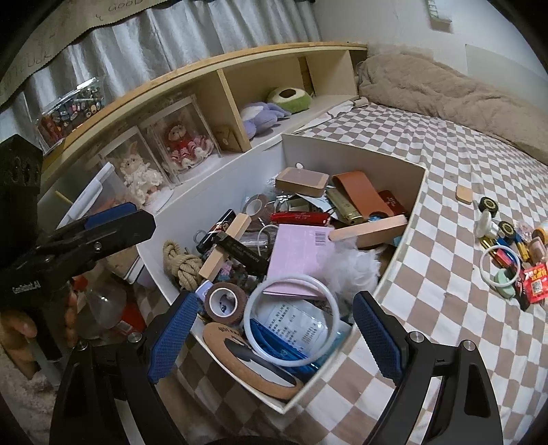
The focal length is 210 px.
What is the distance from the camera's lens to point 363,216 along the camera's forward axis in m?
0.239

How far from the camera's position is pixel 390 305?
22.5cm

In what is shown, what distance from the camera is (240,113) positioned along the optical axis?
63.2 centimetres

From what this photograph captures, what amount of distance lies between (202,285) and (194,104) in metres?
0.470

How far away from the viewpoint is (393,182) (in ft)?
0.879

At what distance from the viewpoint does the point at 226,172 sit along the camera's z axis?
0.308m

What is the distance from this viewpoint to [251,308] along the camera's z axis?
0.183 meters

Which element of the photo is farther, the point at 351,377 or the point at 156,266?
the point at 156,266

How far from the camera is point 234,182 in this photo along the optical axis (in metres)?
0.326

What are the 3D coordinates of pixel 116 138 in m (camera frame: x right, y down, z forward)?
(-0.353, -0.217, 0.333)

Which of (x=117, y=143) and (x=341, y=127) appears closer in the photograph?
(x=117, y=143)

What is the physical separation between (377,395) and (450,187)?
1.434ft

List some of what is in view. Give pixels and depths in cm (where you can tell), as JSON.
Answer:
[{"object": "blanket", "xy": [445, 89]}, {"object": "ring", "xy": [291, 320]}, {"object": "bed", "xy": [462, 178]}, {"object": "tape roll", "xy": [224, 303], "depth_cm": 20.2}, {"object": "shelf", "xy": [240, 103]}, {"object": "white container", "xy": [351, 157], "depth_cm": 29.6}]

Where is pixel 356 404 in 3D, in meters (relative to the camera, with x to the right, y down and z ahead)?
(0.083, 0.172, 0.154)

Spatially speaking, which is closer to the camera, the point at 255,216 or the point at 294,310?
the point at 294,310

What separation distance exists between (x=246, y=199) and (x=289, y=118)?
50.6 centimetres

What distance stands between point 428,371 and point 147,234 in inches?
5.97

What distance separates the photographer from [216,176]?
297 mm
